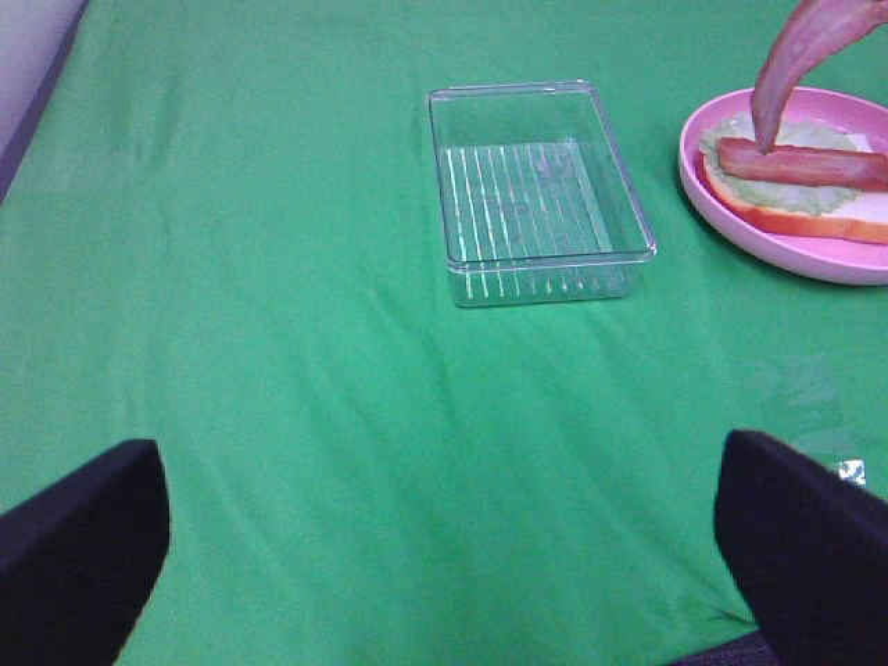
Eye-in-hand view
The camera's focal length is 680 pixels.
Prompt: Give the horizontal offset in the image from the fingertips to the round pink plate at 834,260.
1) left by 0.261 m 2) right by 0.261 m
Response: 2)

